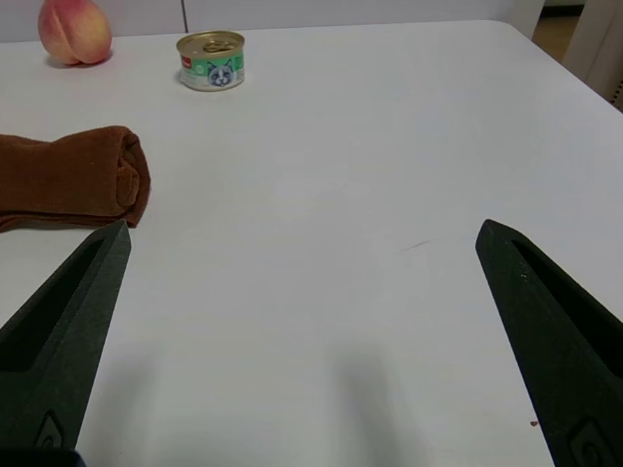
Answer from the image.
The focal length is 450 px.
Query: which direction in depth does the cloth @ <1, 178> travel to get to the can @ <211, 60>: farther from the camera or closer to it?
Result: farther
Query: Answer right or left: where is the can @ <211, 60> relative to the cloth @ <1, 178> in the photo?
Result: right
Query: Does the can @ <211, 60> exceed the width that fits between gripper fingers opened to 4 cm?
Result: yes
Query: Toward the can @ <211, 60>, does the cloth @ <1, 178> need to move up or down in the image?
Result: up
